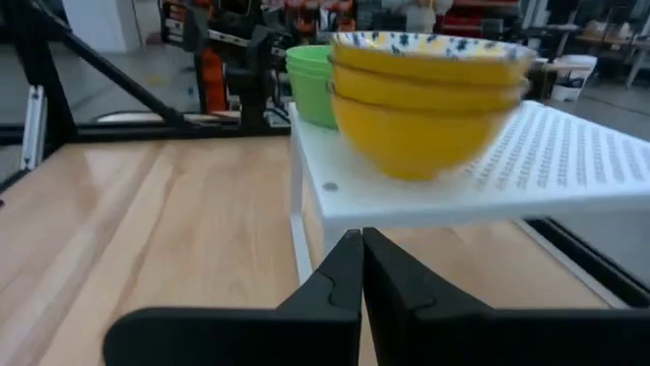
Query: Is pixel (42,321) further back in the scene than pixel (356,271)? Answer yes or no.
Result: yes
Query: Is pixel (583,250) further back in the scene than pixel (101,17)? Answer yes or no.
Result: no
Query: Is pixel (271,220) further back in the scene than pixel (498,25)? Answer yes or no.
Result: no
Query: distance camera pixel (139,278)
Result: 34.4 cm
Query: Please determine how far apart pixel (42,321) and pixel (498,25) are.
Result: 454.3 cm
